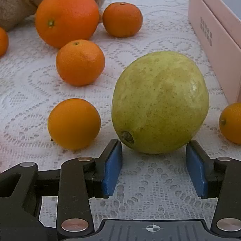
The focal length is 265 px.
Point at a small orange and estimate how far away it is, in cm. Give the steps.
Location: (240, 123)
Edge pixels: (240, 102), (240, 145)
Size in pixels = 145 - 102 = 43 px
Real size ~ 2.8 cm
Depth = focal length * real size / size in pixels = 265 * 2.8 / 43 = 17.3 cm
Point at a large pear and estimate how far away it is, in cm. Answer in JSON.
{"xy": [159, 101], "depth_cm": 13.8}
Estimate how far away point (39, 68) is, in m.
0.25
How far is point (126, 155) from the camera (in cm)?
16.4
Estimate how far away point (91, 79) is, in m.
0.22
